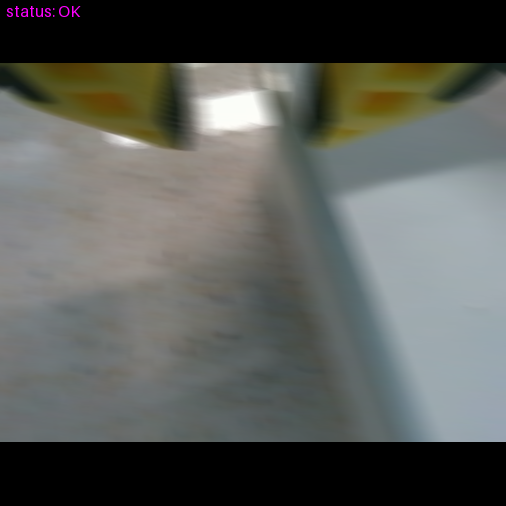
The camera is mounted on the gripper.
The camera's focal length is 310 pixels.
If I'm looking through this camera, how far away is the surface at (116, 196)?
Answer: Maybe 5.3 inches.
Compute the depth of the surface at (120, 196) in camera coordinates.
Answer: The surface at (120, 196) sits about 5.3 inches away.
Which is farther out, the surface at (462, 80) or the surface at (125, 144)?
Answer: It would be the surface at (125, 144).
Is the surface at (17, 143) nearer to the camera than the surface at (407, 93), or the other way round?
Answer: The surface at (407, 93) is in front.
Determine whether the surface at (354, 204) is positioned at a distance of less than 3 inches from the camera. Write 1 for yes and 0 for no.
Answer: 0
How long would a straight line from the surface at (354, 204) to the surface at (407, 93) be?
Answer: roughly 3.2 inches
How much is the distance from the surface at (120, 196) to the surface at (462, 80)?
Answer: Around 4.9 inches, point to point.
